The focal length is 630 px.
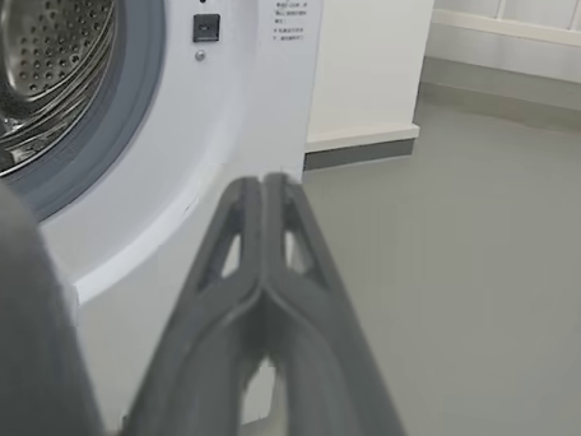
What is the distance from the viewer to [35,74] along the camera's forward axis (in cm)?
80.8

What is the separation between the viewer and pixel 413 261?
1104 mm

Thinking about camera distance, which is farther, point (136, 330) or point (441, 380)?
point (441, 380)

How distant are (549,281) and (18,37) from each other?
0.919 metres

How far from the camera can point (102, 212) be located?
52.7 centimetres

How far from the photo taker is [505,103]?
1844 mm

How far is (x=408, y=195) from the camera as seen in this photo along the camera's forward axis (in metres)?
1.310

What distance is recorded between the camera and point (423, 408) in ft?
2.714

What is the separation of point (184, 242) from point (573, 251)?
2.898ft

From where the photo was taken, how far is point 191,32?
19.07 inches

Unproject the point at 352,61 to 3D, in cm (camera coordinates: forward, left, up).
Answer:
(128.0, -12.4, 32.4)

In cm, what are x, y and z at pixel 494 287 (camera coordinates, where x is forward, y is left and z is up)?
(106.8, -33.6, -11.4)

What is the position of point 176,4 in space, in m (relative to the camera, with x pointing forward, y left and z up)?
(0.468, 0.089, 0.165)

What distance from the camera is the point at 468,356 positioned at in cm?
92.0

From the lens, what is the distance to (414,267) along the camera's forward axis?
1.098 metres

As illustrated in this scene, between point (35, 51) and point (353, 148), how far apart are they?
0.768m

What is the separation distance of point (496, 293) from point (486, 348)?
14.0 centimetres

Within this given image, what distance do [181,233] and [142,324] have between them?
97mm

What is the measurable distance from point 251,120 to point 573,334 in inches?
27.59
